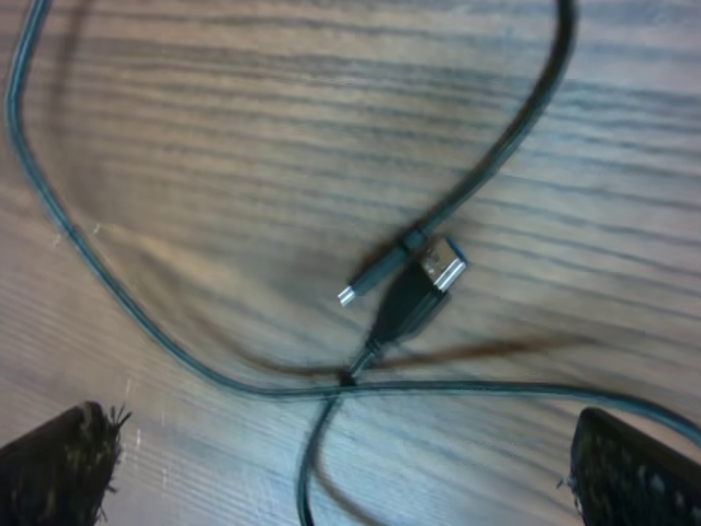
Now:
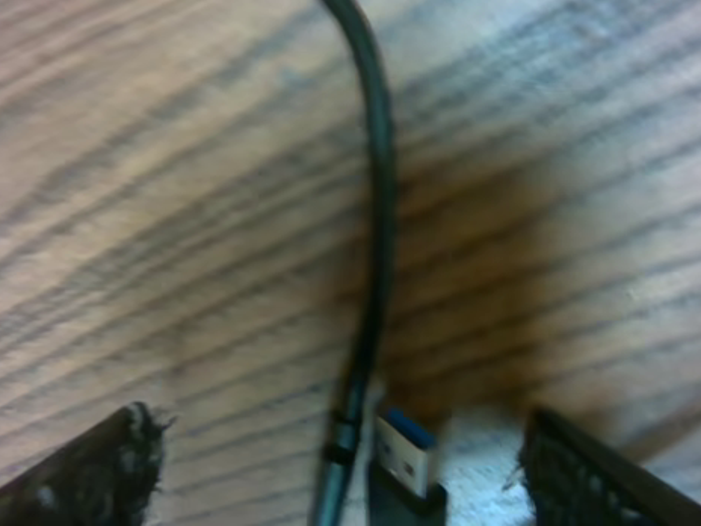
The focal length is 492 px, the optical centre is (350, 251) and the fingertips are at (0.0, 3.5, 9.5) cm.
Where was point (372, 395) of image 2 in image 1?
[439, 228]
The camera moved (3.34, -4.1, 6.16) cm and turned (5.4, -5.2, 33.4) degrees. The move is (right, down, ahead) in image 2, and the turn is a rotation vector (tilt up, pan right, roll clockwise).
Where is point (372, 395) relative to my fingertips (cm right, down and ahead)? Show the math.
In image 1: (439, 228)
Lens distortion: small
Without the rotation = (439, 228) rotated by (-5.4, 5.2, -33.4) degrees = (468, 213)
Disparity in y = 213 - 395 = -182 px
Pixels from centre = 213 - 251 = -38 px
Depth = (focal length * move down - pixels from centre * move ahead) / disparity = (492 * (-4.1) - (-38) * 6.16) / (-182) = (-2017.2 - (-234.08)) / (-182) = -1783.12 / (-182) = 9.8 cm
Right of the camera = (x - centre x) * depth / focal length = (372 - 350) * 9.8 / 492 = 0.4 cm
Down from the camera = (y - centre y) * depth / focal length = (395 - 251) * 9.8 / 492 = 2.9 cm
From the fingertips = (right, down, depth) - fingertips = (0.4, 2.9, 9.8) - (0.0, 3.5, 9.5) = (0.4, -0.6, 0.3) cm
If I closed now, would that point be between the fingertips? maybe
